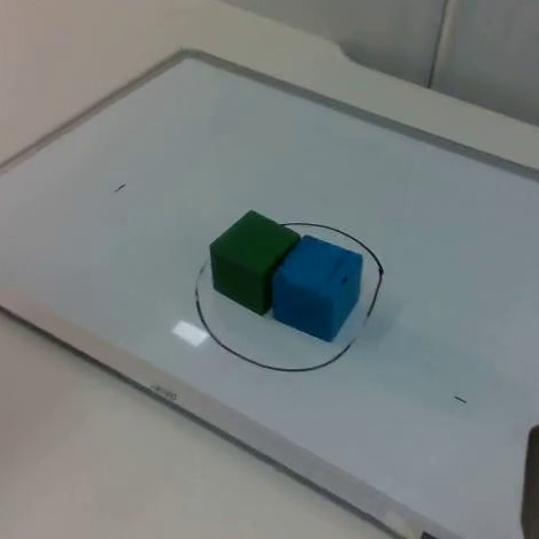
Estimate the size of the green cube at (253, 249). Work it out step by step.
Real size ~ 6.5 cm
Edge pixels: (230, 297), (268, 220)
Size in pixels = sqrt((268 - 230)**2 + (297 - 220)**2) = 86 px
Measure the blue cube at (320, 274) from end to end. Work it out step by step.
Real size ~ 6.7 cm
Edge pixels: (299, 329), (333, 244)
Size in pixels = sqrt((333 - 299)**2 + (329 - 244)**2) = 92 px
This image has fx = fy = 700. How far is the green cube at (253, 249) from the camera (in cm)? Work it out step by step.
Depth = focal length * real size / size in pixels = 700 * 6.5 / 86 = 52.9 cm
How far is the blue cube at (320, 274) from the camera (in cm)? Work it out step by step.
Depth = focal length * real size / size in pixels = 700 * 6.7 / 92 = 51.0 cm
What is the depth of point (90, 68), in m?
0.779
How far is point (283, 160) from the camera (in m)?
0.670
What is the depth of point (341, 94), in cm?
76.5
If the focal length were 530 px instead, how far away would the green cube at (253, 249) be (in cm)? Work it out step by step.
Depth = focal length * real size / size in pixels = 530 * 6.5 / 86 = 40.1 cm
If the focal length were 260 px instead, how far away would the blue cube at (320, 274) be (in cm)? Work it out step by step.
Depth = focal length * real size / size in pixels = 260 * 6.7 / 92 = 18.9 cm
